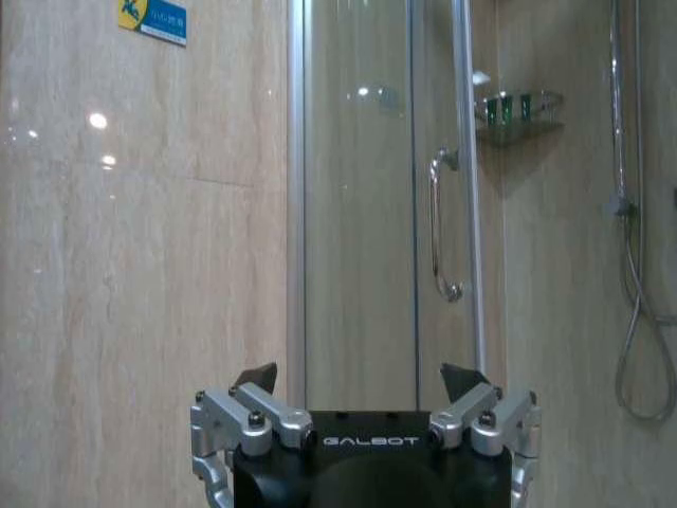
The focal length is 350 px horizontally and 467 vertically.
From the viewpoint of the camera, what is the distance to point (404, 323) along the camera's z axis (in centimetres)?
51.6

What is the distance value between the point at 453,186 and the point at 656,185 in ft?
2.693

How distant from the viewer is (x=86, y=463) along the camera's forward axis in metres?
0.599

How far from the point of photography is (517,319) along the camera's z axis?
1.203m

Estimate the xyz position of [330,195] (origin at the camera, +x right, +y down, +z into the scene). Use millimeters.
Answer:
(-23, -103, 727)

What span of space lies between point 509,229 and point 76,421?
128.2 cm

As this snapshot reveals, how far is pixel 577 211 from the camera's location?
1.061 meters

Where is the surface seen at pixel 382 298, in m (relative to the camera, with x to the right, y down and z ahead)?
(0.067, 0.047, 0.565)

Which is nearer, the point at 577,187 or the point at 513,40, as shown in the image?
the point at 577,187

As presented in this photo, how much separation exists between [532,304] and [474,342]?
85.8 centimetres

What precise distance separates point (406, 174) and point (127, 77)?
0.549 meters

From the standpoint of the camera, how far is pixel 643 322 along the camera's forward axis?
3.025 ft

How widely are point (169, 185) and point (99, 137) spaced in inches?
5.08

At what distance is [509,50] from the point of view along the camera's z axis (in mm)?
1259

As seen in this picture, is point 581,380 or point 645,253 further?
point 581,380

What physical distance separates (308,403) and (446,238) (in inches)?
18.30

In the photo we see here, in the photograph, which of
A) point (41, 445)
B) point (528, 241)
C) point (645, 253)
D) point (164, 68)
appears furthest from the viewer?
point (528, 241)

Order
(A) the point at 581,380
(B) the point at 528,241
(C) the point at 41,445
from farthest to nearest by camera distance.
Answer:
(B) the point at 528,241
(A) the point at 581,380
(C) the point at 41,445

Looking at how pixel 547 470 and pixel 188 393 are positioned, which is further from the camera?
pixel 547 470

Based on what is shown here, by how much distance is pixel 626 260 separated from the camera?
95.1 cm

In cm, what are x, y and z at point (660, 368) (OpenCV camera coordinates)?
(83.1, 21.1, 89.3)

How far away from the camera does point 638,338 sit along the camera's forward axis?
931 millimetres

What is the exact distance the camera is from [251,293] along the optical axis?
0.760 metres
